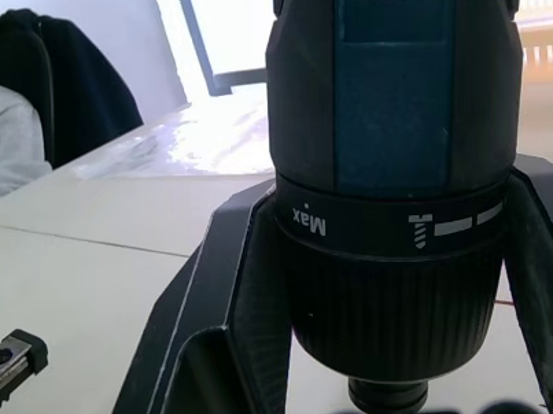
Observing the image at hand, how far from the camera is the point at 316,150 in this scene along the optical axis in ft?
0.234

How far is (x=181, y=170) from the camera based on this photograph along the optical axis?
544mm

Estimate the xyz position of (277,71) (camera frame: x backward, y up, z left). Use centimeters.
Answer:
(-7.1, 1.8, 0.0)

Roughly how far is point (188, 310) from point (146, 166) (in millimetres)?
532

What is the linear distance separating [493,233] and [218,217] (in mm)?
40

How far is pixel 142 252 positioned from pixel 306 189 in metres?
0.341

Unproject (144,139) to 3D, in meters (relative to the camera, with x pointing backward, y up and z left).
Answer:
(-0.688, 0.086, 0.164)

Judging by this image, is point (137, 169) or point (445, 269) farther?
point (137, 169)

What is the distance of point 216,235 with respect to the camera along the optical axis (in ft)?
0.255

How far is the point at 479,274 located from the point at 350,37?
39 mm

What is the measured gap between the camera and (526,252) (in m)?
0.073

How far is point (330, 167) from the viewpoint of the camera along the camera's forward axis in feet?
0.233

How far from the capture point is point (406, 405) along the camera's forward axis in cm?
9.1

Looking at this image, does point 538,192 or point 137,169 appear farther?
point 137,169

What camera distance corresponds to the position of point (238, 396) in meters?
0.067

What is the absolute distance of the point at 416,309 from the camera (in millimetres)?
76

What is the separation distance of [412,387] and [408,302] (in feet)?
0.071

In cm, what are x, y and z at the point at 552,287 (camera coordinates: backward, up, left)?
(-6.4, -1.0, -3.4)

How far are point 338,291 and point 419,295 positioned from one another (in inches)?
0.46

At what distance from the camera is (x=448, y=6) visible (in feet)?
0.200
